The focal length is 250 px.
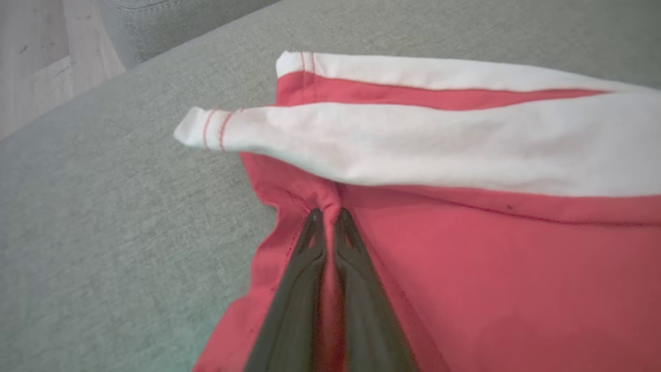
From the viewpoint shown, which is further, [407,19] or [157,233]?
[407,19]

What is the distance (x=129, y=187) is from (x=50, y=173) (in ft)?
0.161

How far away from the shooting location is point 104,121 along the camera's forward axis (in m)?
0.129

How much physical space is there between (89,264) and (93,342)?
31 millimetres

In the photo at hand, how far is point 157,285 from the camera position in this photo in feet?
0.321

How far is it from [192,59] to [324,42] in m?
0.075

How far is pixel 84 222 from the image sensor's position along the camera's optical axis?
10.8cm

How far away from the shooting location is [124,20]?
24.0 centimetres

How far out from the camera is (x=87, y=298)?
0.097 m

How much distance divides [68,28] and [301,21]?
0.968m

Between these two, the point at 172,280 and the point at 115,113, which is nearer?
the point at 172,280

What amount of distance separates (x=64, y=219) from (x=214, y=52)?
113 millimetres

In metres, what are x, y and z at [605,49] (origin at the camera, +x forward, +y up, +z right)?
(0.134, 0.085, 0.159)

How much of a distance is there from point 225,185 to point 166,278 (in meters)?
0.044

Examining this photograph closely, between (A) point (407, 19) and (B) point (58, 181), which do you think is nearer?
(B) point (58, 181)

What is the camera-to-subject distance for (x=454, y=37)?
0.137 metres

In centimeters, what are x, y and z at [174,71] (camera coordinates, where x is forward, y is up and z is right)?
(13.9, 7.1, -8.7)

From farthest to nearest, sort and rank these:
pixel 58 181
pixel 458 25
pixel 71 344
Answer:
1. pixel 458 25
2. pixel 58 181
3. pixel 71 344

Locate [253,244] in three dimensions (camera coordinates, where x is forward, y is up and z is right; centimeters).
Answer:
(10.2, -1.9, -3.1)

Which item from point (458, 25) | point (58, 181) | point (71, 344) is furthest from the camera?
point (458, 25)

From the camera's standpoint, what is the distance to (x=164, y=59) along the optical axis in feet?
0.470

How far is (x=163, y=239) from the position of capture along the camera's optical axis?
104 mm

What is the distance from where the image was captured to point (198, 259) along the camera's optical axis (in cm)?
10.1
